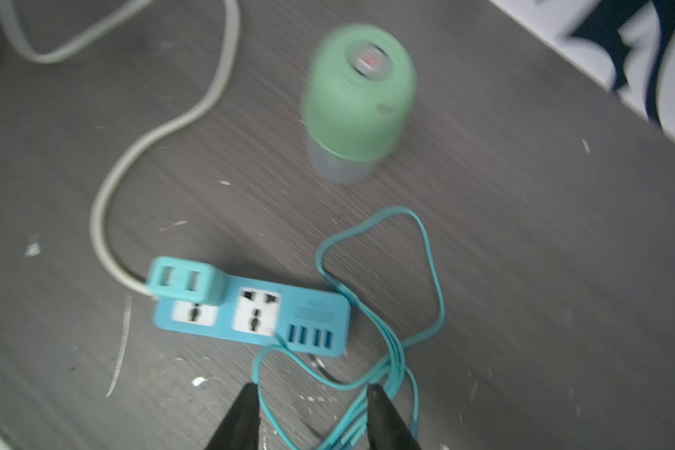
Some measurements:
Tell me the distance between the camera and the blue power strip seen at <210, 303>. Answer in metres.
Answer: ~0.196 meters.
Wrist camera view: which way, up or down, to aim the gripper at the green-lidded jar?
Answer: Up.
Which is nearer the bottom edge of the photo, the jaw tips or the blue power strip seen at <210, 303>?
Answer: The jaw tips.
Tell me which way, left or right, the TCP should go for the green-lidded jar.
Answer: Right.
